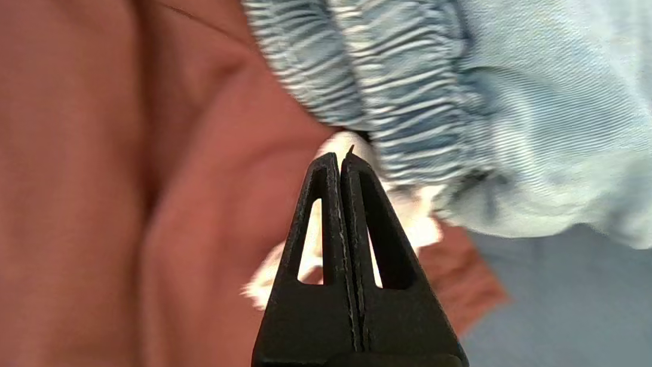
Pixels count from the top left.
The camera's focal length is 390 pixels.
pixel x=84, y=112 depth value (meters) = 0.166
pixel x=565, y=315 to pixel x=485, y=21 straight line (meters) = 0.262
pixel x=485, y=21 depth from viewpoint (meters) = 0.157
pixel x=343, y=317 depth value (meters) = 0.077
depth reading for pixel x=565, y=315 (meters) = 0.315
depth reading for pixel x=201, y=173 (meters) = 0.186
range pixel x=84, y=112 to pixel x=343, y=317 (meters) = 0.153
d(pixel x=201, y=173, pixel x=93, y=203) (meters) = 0.049
